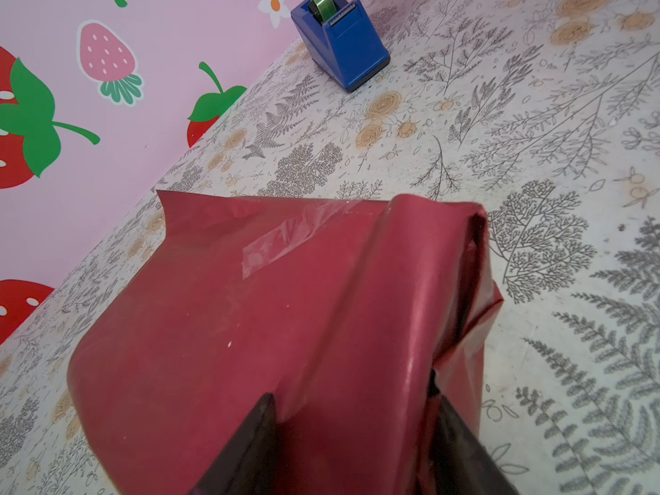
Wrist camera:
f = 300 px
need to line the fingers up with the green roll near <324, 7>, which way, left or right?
The answer is left.
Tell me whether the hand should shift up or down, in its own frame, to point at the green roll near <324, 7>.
It's up.
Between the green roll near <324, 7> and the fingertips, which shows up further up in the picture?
In the picture, the green roll near <324, 7> appears further up.
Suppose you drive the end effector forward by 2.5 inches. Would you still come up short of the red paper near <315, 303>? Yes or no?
No.
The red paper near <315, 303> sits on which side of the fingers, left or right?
My answer: left.
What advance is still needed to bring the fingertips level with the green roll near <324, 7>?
The green roll near <324, 7> is 0.372 metres ahead.
